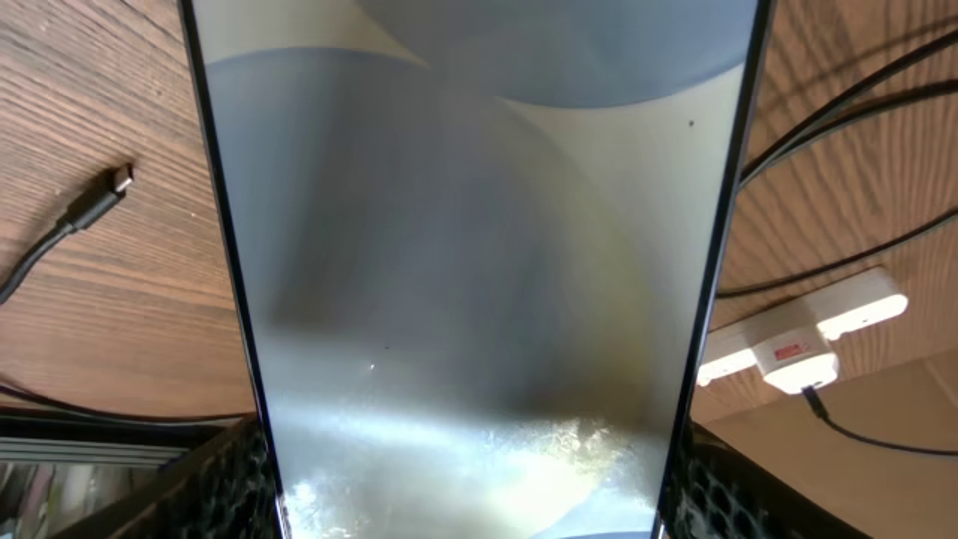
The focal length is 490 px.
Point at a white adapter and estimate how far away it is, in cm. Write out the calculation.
Location: (776, 342)
Opposite edges: (787, 303), (819, 384)
Span in the image = sqrt((819 - 787)^2 + (384 - 303)^2) = 87 px
True span ≈ 6.4 cm
Depth = focal length * true span / span in the image = 490 * 6.4 / 87 = 36.0 cm
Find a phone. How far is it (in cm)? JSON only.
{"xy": [476, 150], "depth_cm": 6.9}
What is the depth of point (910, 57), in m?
0.173
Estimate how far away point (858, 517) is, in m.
0.615
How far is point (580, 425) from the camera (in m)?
0.084
